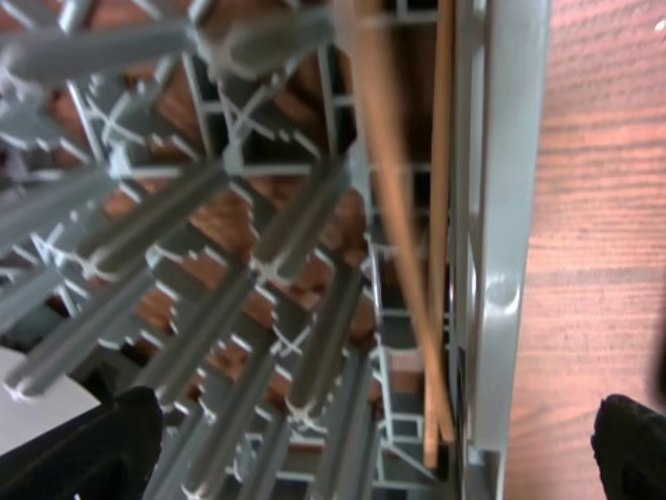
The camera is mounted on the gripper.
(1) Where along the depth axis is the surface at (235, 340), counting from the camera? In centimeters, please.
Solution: 24.4 centimeters.
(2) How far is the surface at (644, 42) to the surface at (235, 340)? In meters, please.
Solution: 0.223 meters.
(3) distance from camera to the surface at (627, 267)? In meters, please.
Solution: 0.193 meters.
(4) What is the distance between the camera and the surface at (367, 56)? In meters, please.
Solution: 0.160 meters.
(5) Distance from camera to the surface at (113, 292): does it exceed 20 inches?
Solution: No.
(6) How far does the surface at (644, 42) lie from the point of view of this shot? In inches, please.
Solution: 5.9 inches.
